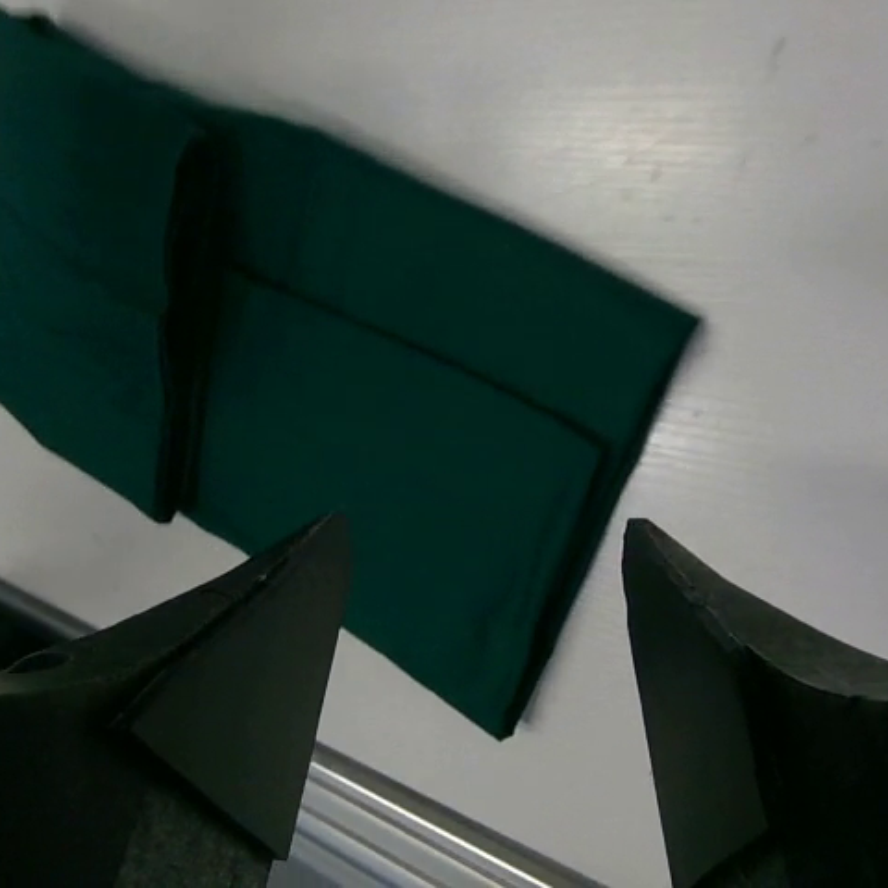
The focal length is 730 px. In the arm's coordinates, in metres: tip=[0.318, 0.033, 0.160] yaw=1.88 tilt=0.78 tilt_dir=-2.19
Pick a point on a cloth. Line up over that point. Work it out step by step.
Cloth: pixel (258, 328)
Going straight down, the gripper lands at: (705, 393)
Error right in the image ~ -0.226 m
Error up in the image ~ 0.011 m
Image right, in the arm's axes = (cos(yaw), sin(yaw)) = (cos(1.88), sin(1.88)) = (-0.304, 0.953)
Image up, in the arm's axes = (-sin(yaw), cos(yaw)) = (-0.953, -0.304)
Move = error right * image right + error up * image up = -0.226 * (-0.304, 0.953) + 0.011 * (-0.953, -0.304) = (0.058, -0.219) m
Goal = tip + move = (0.318, 0.033) + (0.058, -0.219) = (0.376, -0.186) m
Length of the move = sqrt(0.058**2 + (-0.219)**2) = 0.227 m
Already lined up (within 0.02 m)? 0.227 >= 0.02, so no
